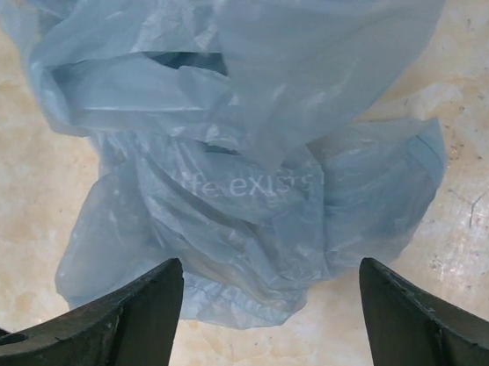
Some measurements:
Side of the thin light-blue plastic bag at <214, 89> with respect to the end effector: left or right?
Left, that's it.

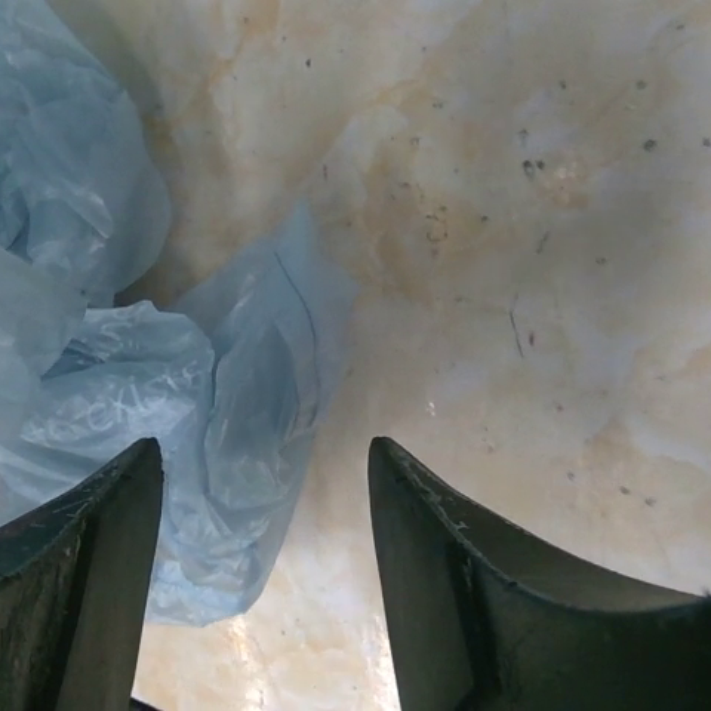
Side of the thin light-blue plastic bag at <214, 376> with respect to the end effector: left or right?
Left, that's it.

